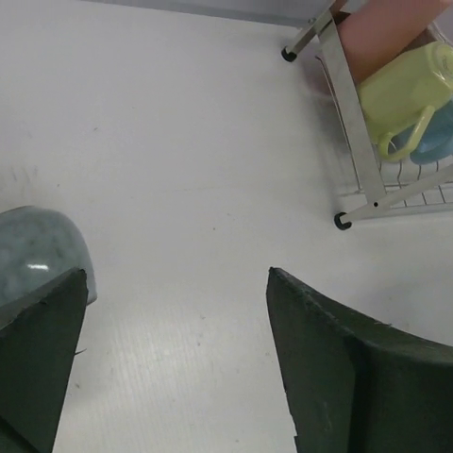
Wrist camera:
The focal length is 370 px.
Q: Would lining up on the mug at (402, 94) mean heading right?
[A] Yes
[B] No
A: A
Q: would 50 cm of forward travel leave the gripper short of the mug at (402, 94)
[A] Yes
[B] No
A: B
